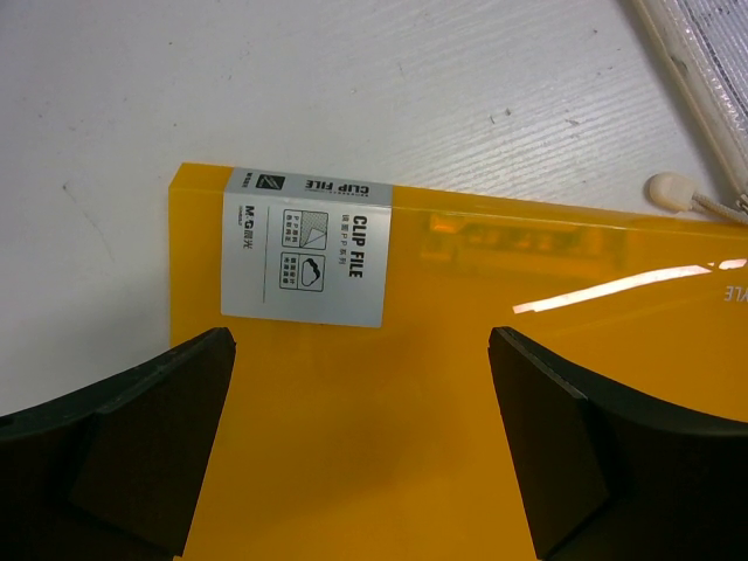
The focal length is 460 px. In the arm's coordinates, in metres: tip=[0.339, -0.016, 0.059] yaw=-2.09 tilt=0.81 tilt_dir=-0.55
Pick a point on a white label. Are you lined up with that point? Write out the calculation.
White label: pixel (305, 239)
Spot straight below the gripper: (361, 314)
Gap right in the picture ≈ -0.024 m
Gap up in the picture ≈ 0.034 m
Picture right, in the arm's axes = (cos(yaw), sin(yaw)) = (cos(-2.09), sin(-2.09)) = (-0.496, -0.868)
Picture up, in the arm's axes = (-sin(yaw), cos(yaw)) = (0.868, -0.496)
Move = gap right × picture right + gap up × picture up = -0.024 × (-0.496, -0.868) + 0.034 × (0.868, -0.496) = (0.041, 0.004) m
Goal = tip + move = (0.339, -0.016) + (0.041, 0.004) = (0.380, -0.012) m
Distance to move = √(0.041² + 0.004²) = 0.041 m
Lined up (within 0.02 m)? 0.041 ≥ 0.02, so no
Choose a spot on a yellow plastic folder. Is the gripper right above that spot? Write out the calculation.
Yellow plastic folder: pixel (359, 449)
Spot straight below the gripper: (361, 314)
Gap right in the picture ≈ -0.002 m
Gap up in the picture ≈ -0.065 m
Picture right, in the arm's axes = (cos(yaw), sin(yaw)) = (cos(-2.09), sin(-2.09)) = (-0.496, -0.868)
Picture up, in the arm's axes = (-sin(yaw), cos(yaw)) = (0.868, -0.496)
Move = gap right × picture right + gap up × picture up = -0.002 × (-0.496, -0.868) + (-0.065) × (0.868, -0.496) = (-0.055, 0.034) m
Goal = tip + move = (0.339, -0.016) + (-0.055, 0.034) = (0.284, 0.018) m
Distance to move = √((-0.055)² + 0.034²) = 0.065 m
Lined up (within 0.02 m)? 0.065 ≥ 0.02, so no
